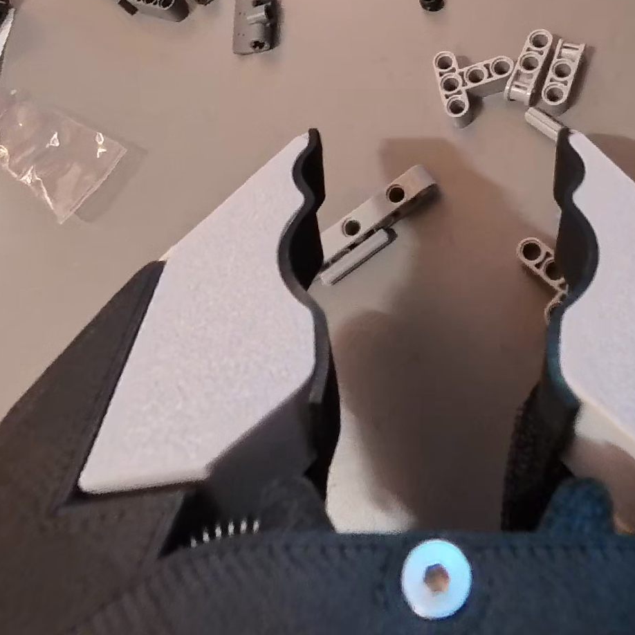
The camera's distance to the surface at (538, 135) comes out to 0.147 meters.
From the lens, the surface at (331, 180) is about 0.174 meters away.
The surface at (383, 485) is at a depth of 0.157 meters.
